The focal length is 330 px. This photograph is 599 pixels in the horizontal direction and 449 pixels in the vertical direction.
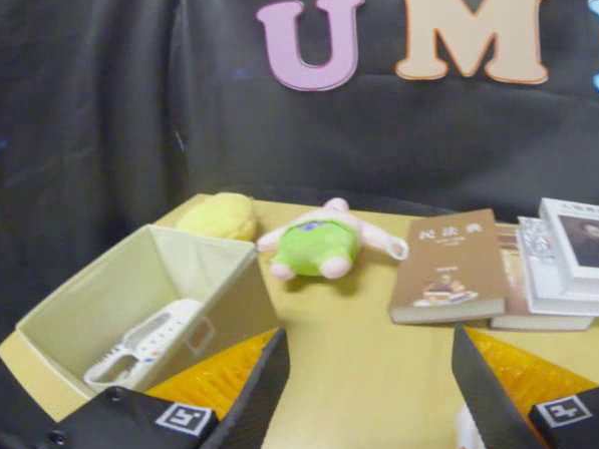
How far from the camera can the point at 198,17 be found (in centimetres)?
78.6

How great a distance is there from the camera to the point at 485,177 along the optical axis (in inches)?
27.09

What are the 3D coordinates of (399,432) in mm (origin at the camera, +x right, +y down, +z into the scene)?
(91, 263, 277)

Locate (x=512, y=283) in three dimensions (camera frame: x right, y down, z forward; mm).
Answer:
(308, 106, 406)

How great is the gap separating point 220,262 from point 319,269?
0.524ft

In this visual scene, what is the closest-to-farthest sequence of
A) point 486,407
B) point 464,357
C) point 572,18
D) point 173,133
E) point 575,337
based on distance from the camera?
point 486,407 → point 464,357 → point 575,337 → point 572,18 → point 173,133

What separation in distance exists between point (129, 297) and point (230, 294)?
0.21 meters

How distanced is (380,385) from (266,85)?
84.1 centimetres

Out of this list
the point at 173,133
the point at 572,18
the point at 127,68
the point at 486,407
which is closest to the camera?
the point at 486,407

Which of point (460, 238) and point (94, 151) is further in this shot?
point (94, 151)

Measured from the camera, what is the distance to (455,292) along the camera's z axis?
1.277 ft

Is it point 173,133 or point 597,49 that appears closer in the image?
point 597,49

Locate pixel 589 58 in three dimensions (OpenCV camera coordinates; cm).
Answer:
(60.3, -42.2, 41.1)

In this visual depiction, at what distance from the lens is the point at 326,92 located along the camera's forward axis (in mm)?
772

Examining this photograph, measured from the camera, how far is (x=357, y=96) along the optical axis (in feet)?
2.44

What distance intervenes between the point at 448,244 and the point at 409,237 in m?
0.09

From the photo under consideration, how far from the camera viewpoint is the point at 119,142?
0.85m

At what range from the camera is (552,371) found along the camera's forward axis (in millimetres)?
80

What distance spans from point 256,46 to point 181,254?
69.4 cm

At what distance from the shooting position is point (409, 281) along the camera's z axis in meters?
0.45

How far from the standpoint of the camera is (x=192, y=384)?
10.3cm

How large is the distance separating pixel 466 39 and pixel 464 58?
0.05m
